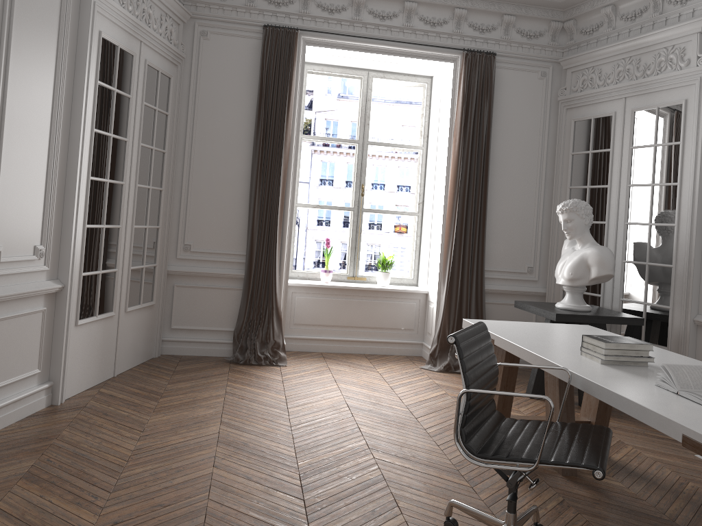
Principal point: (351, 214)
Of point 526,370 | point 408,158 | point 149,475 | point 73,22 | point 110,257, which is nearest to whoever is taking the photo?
point 149,475

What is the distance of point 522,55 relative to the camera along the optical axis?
6157mm

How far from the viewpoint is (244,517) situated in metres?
2.65

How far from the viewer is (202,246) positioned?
18.5ft

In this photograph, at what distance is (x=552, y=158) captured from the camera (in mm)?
6217

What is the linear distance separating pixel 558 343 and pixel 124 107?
136 inches

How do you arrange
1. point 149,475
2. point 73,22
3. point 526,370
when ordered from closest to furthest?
point 149,475, point 73,22, point 526,370

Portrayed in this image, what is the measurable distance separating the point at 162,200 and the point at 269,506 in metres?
3.21

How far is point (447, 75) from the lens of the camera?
6.22 metres

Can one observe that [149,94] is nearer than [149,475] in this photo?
No

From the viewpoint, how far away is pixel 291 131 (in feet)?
18.8

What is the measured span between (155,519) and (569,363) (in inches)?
76.9

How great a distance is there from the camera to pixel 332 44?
19.2 feet

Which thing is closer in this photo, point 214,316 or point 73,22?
point 73,22

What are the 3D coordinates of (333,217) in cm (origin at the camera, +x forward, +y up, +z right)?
(944, -6, -27)

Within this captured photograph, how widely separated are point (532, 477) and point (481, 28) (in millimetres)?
4285

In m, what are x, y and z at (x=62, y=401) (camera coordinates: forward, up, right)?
(3.99, -1.24, -1.90)

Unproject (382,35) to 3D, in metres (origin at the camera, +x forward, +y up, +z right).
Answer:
(5.91, 1.74, 0.30)

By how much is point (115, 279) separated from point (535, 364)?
318 cm

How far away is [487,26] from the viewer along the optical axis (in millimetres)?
6066

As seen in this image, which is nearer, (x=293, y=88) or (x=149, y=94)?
(x=149, y=94)

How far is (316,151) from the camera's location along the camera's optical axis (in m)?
9.39

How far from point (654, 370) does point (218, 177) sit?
160 inches
